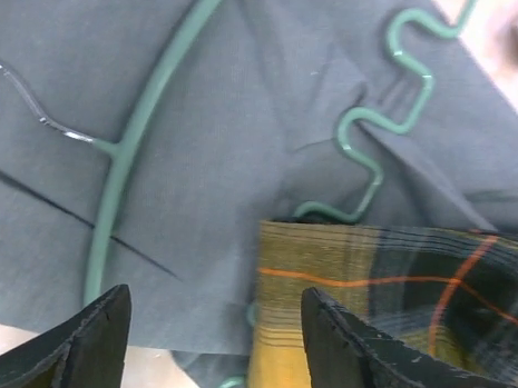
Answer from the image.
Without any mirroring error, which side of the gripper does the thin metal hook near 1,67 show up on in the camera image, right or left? Left.
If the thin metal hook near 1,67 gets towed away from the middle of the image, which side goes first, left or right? Left.
